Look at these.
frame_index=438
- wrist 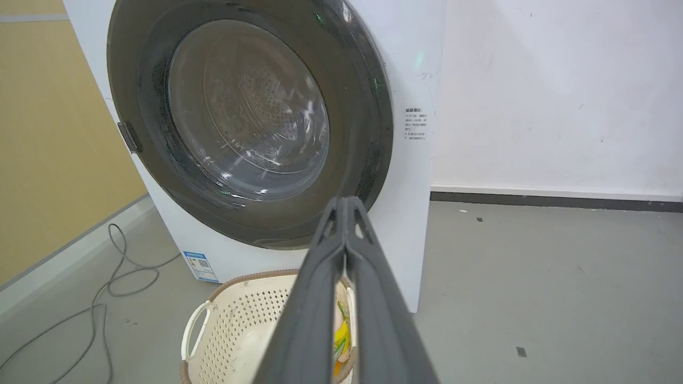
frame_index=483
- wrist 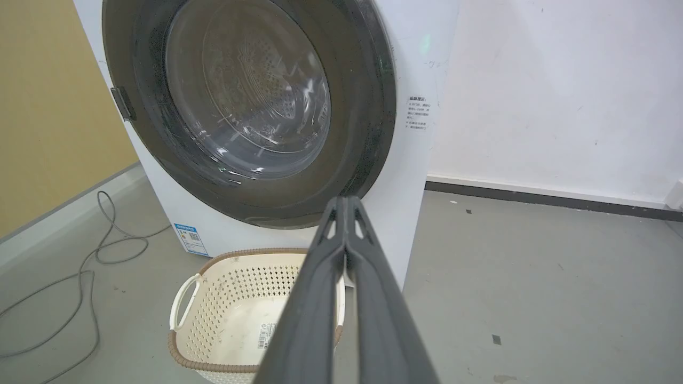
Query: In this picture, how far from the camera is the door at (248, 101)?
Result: about 48 centimeters
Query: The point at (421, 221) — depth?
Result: about 88 centimeters
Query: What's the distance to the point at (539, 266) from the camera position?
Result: about 72 centimeters
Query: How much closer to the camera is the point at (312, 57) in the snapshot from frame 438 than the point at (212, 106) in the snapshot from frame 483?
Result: 15 centimeters
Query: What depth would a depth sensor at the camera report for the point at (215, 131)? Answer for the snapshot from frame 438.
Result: about 51 centimeters
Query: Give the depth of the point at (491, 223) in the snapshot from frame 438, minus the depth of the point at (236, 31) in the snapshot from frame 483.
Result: 47 centimeters
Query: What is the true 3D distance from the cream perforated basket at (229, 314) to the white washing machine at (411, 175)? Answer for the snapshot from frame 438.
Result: about 49 centimeters
